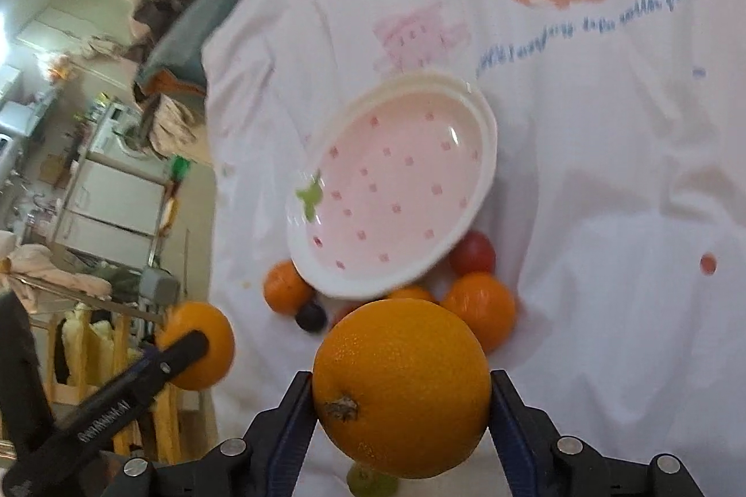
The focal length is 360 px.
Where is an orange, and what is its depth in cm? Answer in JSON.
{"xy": [401, 371], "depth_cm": 9.3}
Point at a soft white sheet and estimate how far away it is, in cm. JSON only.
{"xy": [681, 125], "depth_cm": 15.1}
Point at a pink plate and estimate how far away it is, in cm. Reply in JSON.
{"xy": [394, 185], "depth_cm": 28.1}
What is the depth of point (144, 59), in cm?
59.7
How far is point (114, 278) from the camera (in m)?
1.705
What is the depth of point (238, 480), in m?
0.065
